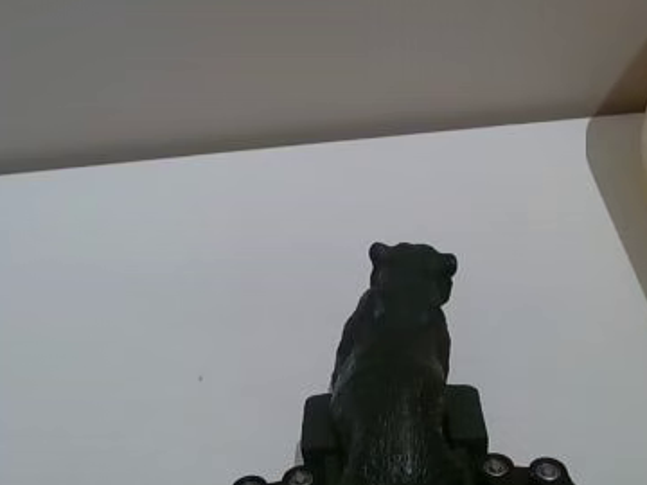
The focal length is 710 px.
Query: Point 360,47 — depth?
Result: It's about 24.4 cm away.
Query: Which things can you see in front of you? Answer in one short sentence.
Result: I can see a dark toy animal, my black gripper, a plain white surface and a greyish-beige area beyond it.
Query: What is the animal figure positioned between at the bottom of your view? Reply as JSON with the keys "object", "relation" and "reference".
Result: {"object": "animal figure", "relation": "between", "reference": "gripper jaws"}
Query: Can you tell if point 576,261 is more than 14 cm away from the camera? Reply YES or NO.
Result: YES
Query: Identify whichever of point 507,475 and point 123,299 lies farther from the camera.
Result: The farther one is point 123,299.
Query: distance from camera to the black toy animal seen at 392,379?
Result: Roughly 15.0 cm.
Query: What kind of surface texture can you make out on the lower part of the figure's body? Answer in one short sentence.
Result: It has fine, fur-like grooves running along it.
